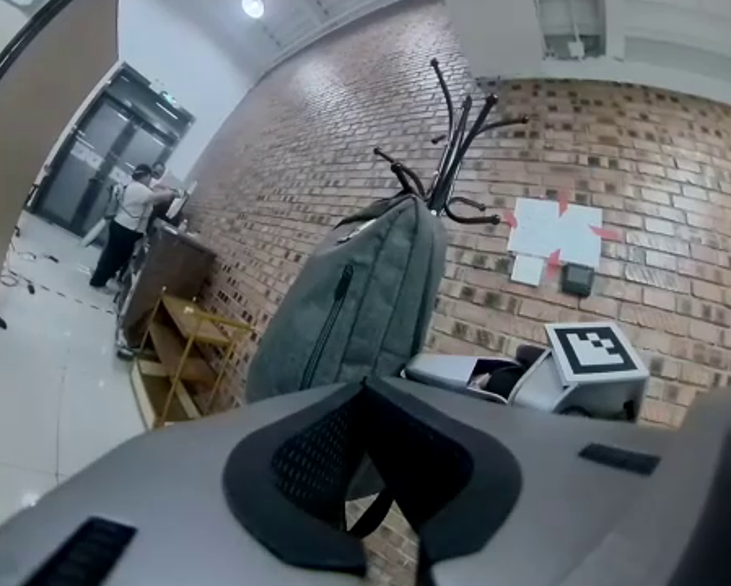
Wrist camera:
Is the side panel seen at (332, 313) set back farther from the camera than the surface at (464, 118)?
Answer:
no
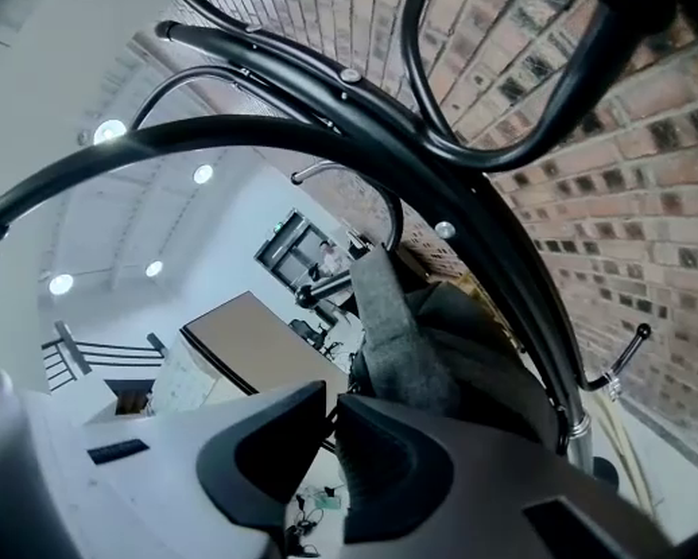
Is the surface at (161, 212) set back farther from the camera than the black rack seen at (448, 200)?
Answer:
yes
